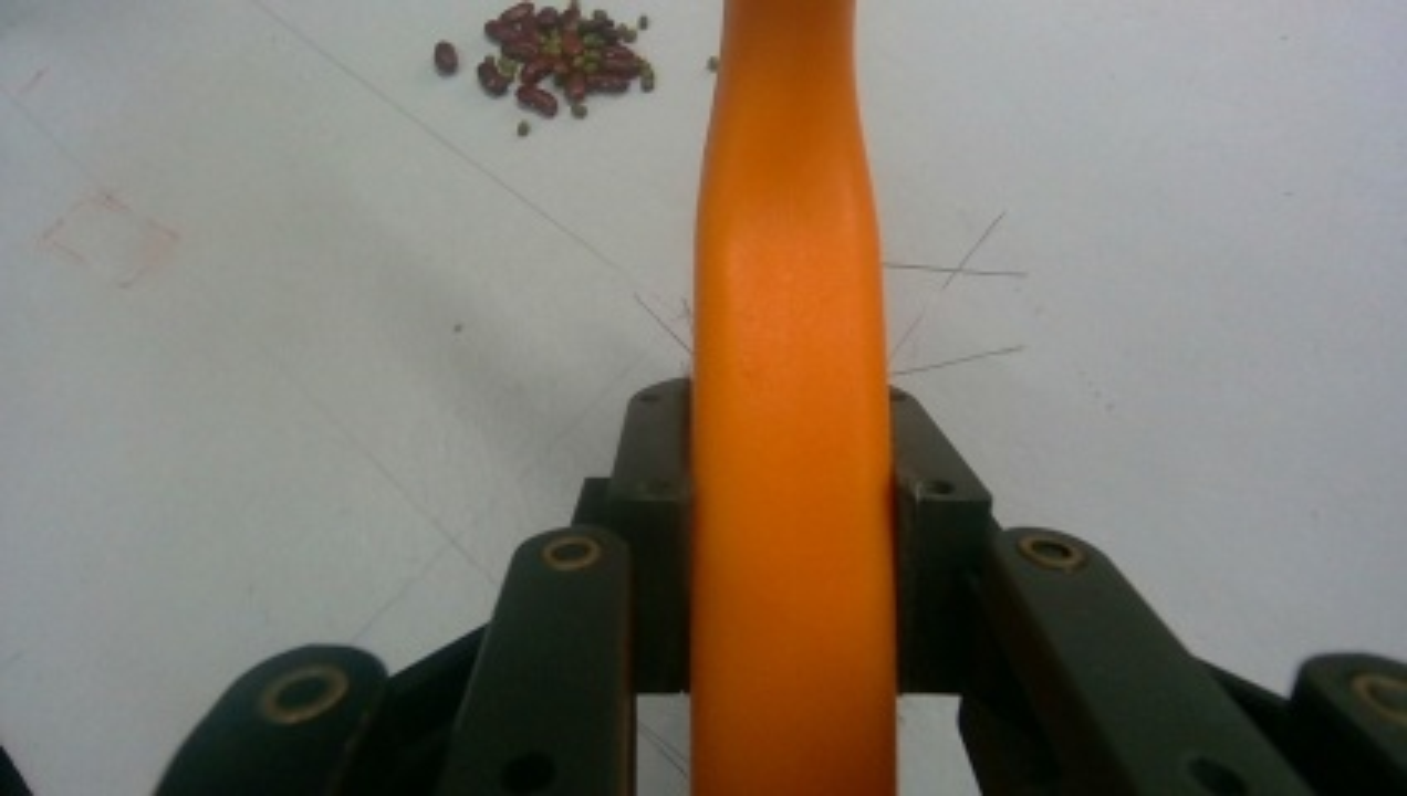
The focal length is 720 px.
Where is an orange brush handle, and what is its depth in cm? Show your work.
Location: (794, 555)
Endpoints: (695, 397), (887, 397)
Apparent size = 887 − 695 = 192 px
Real size ≈ 2.2 cm
Depth = focal length × real size / apparent size = 720 × 2.2 / 192 = 8.3 cm
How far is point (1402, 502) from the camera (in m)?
0.190
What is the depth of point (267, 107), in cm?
26.5
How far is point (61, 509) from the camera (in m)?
0.204
